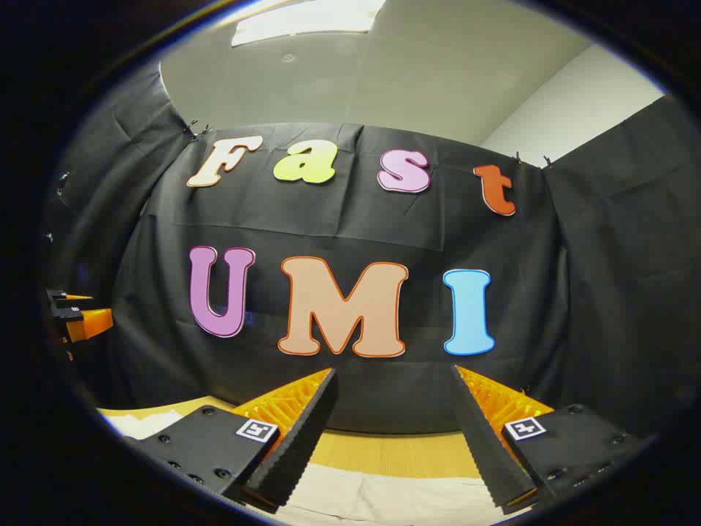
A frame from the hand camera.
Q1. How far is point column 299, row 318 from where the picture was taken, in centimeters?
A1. 64.2

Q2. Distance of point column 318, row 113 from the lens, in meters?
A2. 2.249

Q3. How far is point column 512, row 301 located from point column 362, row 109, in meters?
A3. 2.714

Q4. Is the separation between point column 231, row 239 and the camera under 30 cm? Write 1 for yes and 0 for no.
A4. 0

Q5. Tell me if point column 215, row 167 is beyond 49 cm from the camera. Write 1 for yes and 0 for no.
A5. 1

